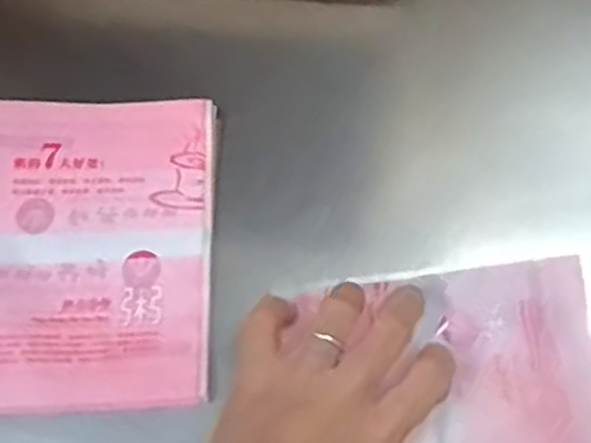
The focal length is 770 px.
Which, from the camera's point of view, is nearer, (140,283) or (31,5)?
(140,283)

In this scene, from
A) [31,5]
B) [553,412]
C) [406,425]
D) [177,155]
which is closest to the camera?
[406,425]

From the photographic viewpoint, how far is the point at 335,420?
1.094ft

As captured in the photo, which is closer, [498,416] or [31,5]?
[498,416]

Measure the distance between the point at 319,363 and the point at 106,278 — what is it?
128 millimetres

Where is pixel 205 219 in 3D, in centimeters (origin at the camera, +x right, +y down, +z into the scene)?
(-4.7, -0.1, 41.3)

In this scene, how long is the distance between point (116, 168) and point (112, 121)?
2.8 centimetres

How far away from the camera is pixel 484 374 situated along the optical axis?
38.2 centimetres

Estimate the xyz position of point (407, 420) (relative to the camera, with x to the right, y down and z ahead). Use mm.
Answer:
(49, 87, 334)

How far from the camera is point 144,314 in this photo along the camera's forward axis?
398 mm

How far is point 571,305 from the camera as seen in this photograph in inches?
15.01

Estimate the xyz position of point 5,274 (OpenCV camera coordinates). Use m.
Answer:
(-0.147, 0.027, 0.407)

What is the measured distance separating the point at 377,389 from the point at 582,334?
0.115 metres

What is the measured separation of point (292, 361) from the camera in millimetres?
345

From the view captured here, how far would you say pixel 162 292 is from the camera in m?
0.400

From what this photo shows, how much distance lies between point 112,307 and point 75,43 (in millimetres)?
335

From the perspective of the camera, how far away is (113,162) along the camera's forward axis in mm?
427

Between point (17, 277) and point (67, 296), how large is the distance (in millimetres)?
28

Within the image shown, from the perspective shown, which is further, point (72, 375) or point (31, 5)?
point (31, 5)

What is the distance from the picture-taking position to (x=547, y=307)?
0.383 meters

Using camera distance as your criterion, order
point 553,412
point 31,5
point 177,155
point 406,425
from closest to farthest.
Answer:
point 406,425 < point 553,412 < point 177,155 < point 31,5

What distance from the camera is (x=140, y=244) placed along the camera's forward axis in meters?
0.411
